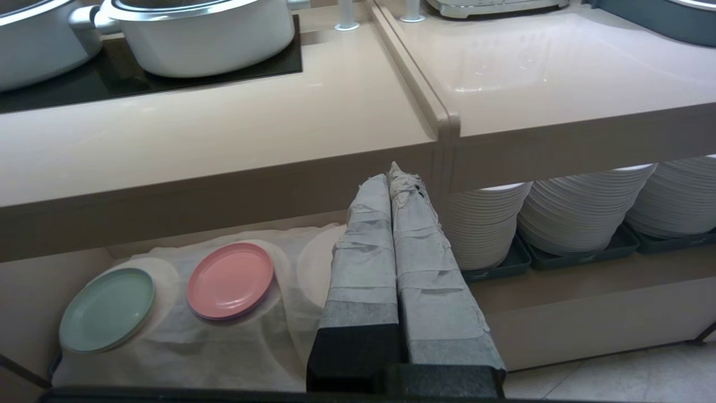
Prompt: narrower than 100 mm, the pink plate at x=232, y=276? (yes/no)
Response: no

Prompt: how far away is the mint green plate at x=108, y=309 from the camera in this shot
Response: about 784 mm

